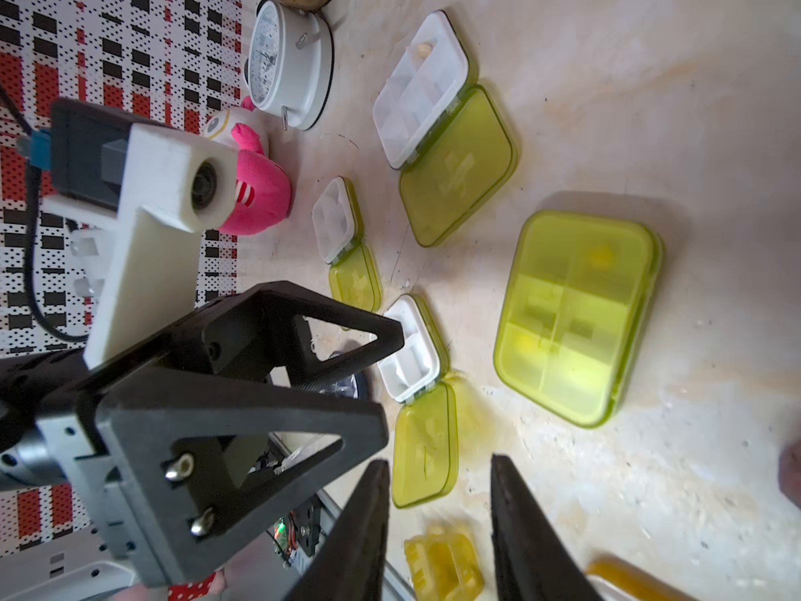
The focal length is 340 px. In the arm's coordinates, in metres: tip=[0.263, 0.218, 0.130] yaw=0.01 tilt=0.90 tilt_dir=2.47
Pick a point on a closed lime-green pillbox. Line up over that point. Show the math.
Closed lime-green pillbox: at (575, 318)
Going straight down, the gripper lands at: (580, 413)
Offset right in the image ≈ -0.001 m
Offset up in the image ≈ 0.044 m
Image right, in the arm's axes = (cos(yaw), sin(yaw)) = (cos(0.01), sin(0.01)) = (1.000, 0.010)
Image up, in the arm's axes = (-sin(yaw), cos(yaw)) = (-0.010, 1.000)
Move = offset right · image right + offset up · image up = -0.001 · (1.000, 0.010) + 0.044 · (-0.010, 1.000) = (-0.001, 0.044) m
New position = tip + move = (0.263, 0.218) + (-0.001, 0.044) = (0.262, 0.262) m
Distance to move = √((-0.001)² + 0.044²) = 0.044 m
Lined up before the move (within 0.02 m)? 0.044 ≥ 0.02, so no
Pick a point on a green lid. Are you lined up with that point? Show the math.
Green lid: at (426, 447)
Going straight down, the gripper lands at: (580, 413)
Offset right in the image ≈ -0.105 m
Offset up in the image ≈ -0.041 m
Image right, in the arm's axes = (cos(yaw), sin(yaw)) = (cos(0.01), sin(0.01)) = (1.000, 0.010)
Image up, in the arm's axes = (-sin(yaw), cos(yaw)) = (-0.010, 1.000)
Move = offset right · image right + offset up · image up = -0.105 · (1.000, 0.010) + (-0.041) · (-0.010, 1.000) = (-0.105, -0.042) m
New position = tip + move = (0.263, 0.218) + (-0.105, -0.042) = (0.158, 0.176) m
Distance to move = √((-0.105)² + (-0.042)²) = 0.113 m
Lined up (within 0.02 m)? 0.113 ≥ 0.02, so no
